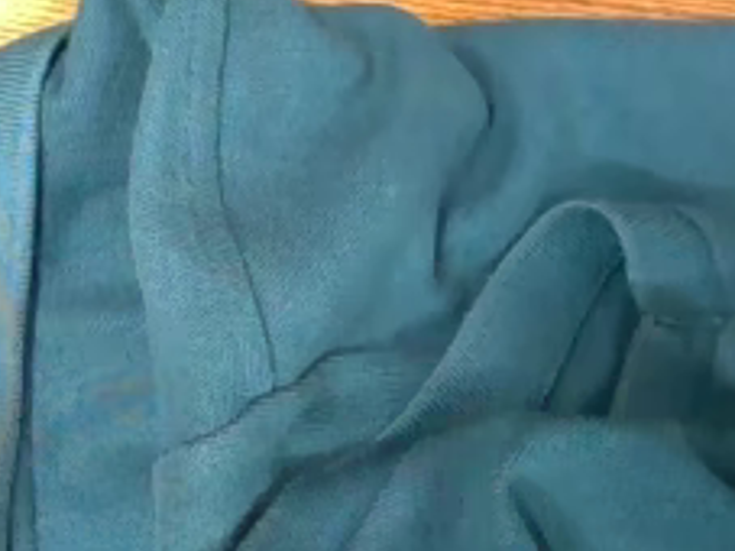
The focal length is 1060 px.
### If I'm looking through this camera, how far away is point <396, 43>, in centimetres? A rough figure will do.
24 cm.

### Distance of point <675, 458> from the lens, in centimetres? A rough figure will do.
22 cm.

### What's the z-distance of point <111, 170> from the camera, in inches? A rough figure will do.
9 in.

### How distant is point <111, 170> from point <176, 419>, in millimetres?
59 mm.

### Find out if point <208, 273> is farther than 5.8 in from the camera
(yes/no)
Yes.

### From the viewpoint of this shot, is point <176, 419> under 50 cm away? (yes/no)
Yes.

